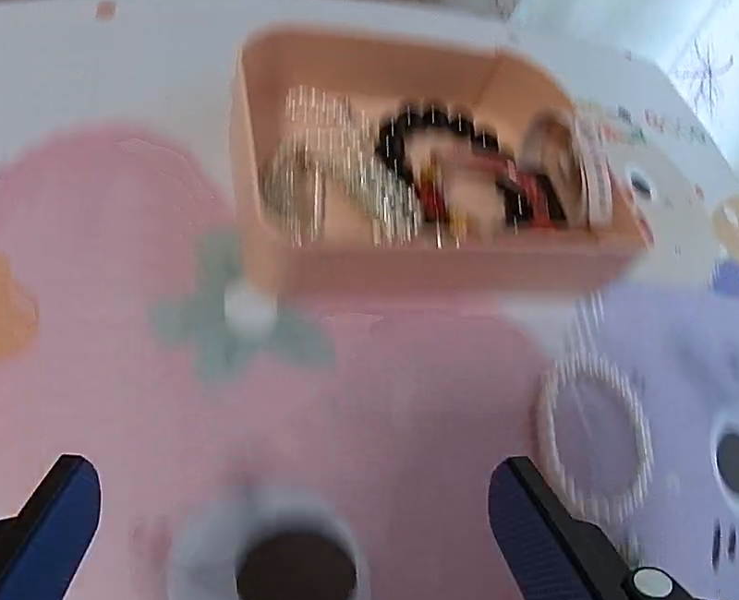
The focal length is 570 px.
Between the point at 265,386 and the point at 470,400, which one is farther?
the point at 470,400

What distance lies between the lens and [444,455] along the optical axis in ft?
0.705

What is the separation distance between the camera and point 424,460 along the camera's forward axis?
21.2 centimetres

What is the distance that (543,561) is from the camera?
8.8 centimetres

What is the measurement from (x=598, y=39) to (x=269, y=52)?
419 millimetres

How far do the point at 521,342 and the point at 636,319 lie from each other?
85 millimetres

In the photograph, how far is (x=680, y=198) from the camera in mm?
367

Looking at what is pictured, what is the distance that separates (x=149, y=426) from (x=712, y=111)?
0.527m

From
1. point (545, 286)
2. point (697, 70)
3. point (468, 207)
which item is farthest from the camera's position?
point (697, 70)

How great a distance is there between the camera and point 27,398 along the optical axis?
0.575 ft

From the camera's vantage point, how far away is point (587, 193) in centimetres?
25.1

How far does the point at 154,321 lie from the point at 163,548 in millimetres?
86

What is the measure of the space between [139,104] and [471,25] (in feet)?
0.865

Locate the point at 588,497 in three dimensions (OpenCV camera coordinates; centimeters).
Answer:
(9.8, 8.4, 22.5)

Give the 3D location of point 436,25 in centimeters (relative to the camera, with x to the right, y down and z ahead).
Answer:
(5.4, -19.9, 37.9)

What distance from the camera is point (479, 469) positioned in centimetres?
21.7

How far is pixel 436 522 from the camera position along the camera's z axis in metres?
0.200

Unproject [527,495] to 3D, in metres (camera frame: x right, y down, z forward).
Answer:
(0.030, 0.036, 0.099)

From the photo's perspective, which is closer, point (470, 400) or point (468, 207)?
point (470, 400)

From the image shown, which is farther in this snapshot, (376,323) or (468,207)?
(468,207)

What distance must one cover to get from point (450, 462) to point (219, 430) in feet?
0.293

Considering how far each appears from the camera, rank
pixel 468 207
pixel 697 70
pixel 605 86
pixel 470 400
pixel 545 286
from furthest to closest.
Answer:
pixel 697 70 > pixel 605 86 > pixel 468 207 > pixel 545 286 > pixel 470 400

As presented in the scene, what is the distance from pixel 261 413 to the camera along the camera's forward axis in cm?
20.1
